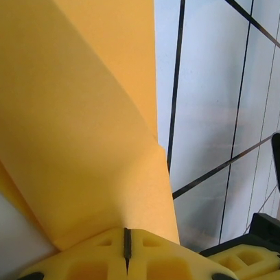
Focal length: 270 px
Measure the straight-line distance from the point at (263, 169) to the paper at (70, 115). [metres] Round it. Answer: 0.32
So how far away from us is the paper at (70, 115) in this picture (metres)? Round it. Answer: 0.07
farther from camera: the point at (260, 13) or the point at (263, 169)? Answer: point at (263, 169)
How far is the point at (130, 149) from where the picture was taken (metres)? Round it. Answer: 0.09
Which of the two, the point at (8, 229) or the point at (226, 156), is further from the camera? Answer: point at (226, 156)
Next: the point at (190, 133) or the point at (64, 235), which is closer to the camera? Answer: point at (64, 235)
